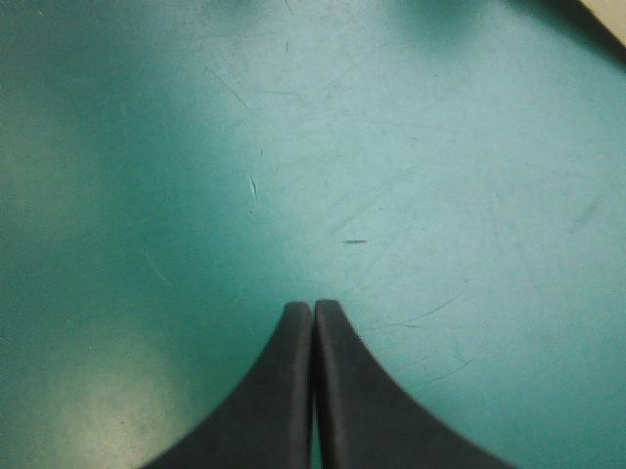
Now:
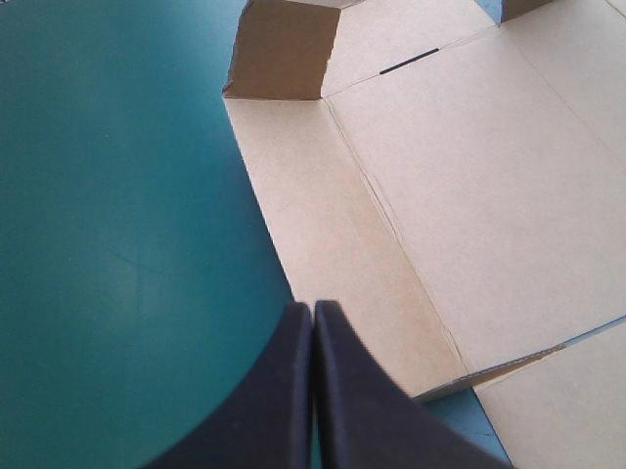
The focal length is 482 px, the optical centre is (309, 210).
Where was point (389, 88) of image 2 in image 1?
out of view
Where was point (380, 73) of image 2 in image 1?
out of view
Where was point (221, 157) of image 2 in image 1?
out of view
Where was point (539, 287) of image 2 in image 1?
[513, 104]
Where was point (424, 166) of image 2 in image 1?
out of view
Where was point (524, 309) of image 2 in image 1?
[488, 137]
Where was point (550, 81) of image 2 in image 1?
out of view
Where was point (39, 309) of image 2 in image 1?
out of view
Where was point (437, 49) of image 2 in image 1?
out of view
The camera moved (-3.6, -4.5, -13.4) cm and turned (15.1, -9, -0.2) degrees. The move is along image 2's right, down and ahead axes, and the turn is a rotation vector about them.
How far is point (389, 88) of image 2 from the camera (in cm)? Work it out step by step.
Same point in image 1: out of view, so can't triangulate
Depth ≈ 44.2 cm
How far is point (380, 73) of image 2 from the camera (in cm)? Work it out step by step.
Same point in image 1: out of view, so can't triangulate
Depth ≈ 45.3 cm
